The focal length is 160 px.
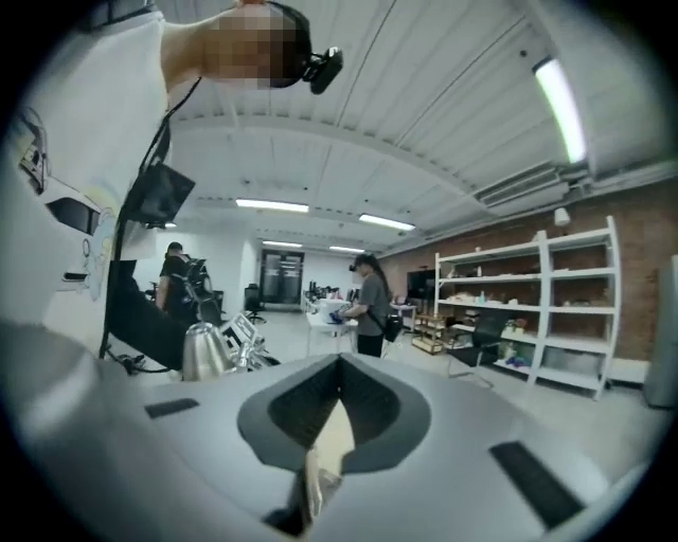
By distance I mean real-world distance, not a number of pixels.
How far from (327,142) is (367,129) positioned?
0.457 m

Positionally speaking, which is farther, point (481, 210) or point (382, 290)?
point (481, 210)

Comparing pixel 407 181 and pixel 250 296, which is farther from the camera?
pixel 250 296

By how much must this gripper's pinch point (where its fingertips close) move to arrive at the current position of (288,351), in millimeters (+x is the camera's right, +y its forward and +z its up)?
(-964, 2582, -1393)

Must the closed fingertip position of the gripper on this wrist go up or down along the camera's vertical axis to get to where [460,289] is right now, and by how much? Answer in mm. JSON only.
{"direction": "down", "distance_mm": 284}

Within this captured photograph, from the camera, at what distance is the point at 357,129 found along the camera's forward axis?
1.380 m

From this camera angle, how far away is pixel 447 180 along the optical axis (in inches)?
69.97

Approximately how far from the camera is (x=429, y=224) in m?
3.502

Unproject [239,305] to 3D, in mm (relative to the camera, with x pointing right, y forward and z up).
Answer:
(-2816, 3948, -881)

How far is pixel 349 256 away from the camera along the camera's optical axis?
5504mm

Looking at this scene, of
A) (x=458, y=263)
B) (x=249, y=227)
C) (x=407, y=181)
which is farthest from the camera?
(x=249, y=227)

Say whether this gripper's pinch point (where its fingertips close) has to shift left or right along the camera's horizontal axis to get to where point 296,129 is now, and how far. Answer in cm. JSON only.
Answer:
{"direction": "left", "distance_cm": 44.5}

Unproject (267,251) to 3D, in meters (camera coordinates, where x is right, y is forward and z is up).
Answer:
(-2.459, 4.994, 0.746)

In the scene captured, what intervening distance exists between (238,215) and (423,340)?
5272mm

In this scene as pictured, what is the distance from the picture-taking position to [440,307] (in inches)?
131.09

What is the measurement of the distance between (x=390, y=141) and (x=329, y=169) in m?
0.943

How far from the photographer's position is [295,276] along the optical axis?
17.122 feet

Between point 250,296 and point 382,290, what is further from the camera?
point 250,296

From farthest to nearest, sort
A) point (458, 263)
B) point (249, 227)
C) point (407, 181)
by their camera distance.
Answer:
point (249, 227) > point (458, 263) > point (407, 181)

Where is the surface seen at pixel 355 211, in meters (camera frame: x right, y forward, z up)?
(0.310, 3.348, 1.376)

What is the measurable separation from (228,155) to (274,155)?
68.5 centimetres

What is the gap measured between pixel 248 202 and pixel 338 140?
5.671 ft

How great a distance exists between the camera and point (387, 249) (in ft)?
17.296

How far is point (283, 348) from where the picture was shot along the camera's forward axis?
2.791 metres

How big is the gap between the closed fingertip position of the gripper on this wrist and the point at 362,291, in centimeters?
128.9

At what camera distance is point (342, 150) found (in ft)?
5.597

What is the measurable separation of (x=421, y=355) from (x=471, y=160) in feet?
10.473
